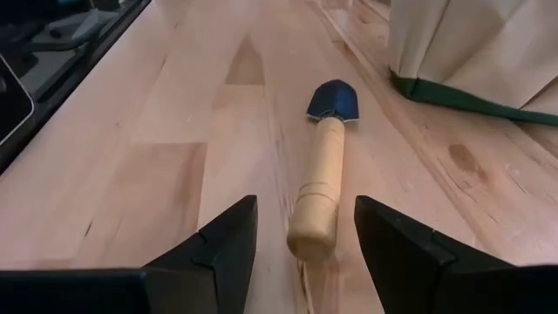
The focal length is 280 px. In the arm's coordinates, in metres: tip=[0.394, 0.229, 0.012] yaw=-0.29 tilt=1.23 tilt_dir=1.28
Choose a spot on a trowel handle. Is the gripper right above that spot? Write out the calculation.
Trowel handle: at (312, 226)
Spot straight below the gripper: (312, 205)
Gap right in the picture: about -0.001 m
Gap up in the picture: about -0.011 m
Picture right, in the arm's axes = (cos(yaw), sin(yaw)) = (cos(-0.29), sin(-0.29)) = (0.958, -0.286)
Picture up, in the arm's axes = (-sin(yaw), cos(yaw)) = (0.286, 0.958)
Move = gap right * picture right + gap up * picture up = -0.001 * (0.958, -0.286) + (-0.011) * (0.286, 0.958) = (-0.004, -0.010) m
Goal = tip + move = (0.394, 0.229) + (-0.004, -0.010) = (0.390, 0.219) m
Distance to move = sqrt((-0.004)^2 + (-0.010)^2) = 0.011 m
Lined up (within 0.02 m)? 0.011 < 0.02, so yes
